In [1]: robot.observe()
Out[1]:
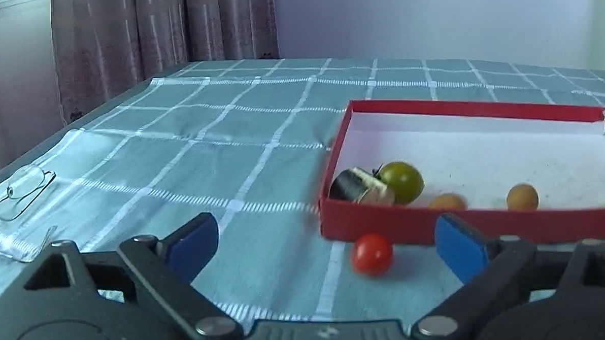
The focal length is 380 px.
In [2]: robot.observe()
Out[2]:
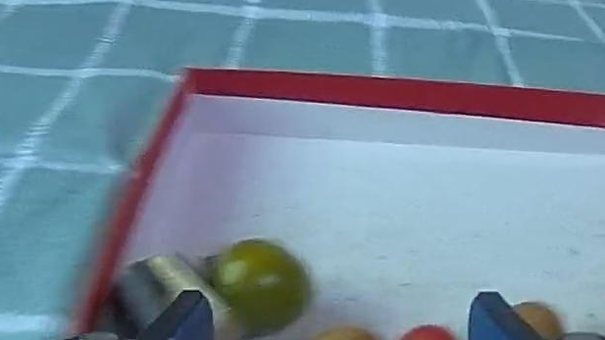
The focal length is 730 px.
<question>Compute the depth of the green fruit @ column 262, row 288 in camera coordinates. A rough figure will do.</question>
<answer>239 mm</answer>
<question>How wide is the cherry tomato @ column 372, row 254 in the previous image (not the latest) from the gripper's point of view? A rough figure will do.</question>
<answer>25 mm</answer>
